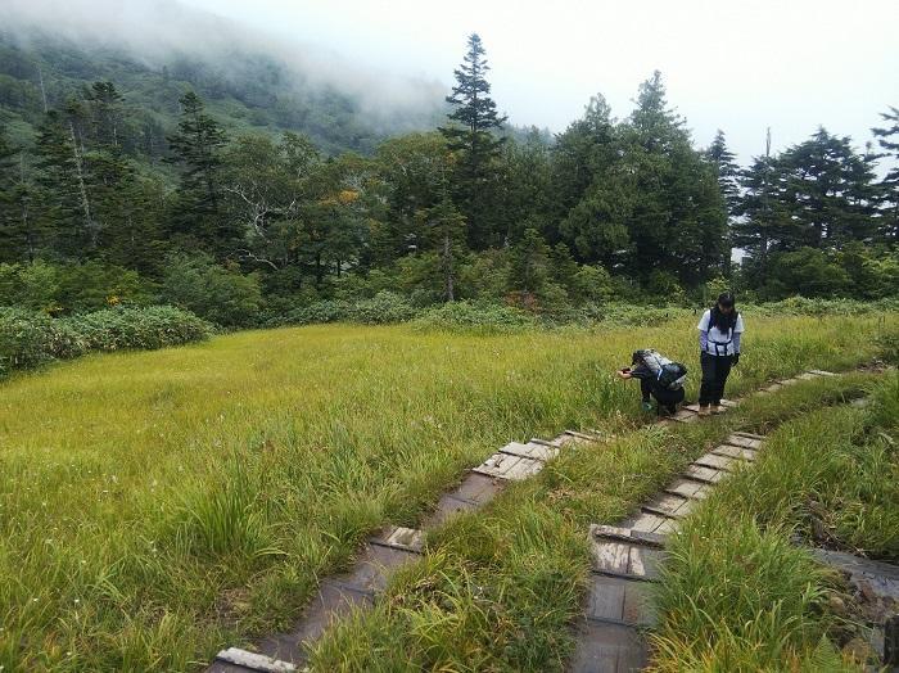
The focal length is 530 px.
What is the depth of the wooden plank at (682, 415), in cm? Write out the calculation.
Endpoints: (670, 417), (698, 414)
Physical size ≈ 33.8 cm
Apparent size = √((698 − 670)² + (417 − 414)²) = 28 px
Depth = focal length × physical size / apparent size = 530 × 33.8 / 28 = 639.8 cm
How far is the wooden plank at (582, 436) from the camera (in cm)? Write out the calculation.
Endpoints: (563, 433), (600, 439)
Physical size ≈ 37.4 cm
Apparent size = √((600 − 563)² + (439 − 433)²) = 37 px
Depth = focal length × physical size / apparent size = 530 × 37.4 / 37 = 535.7 cm
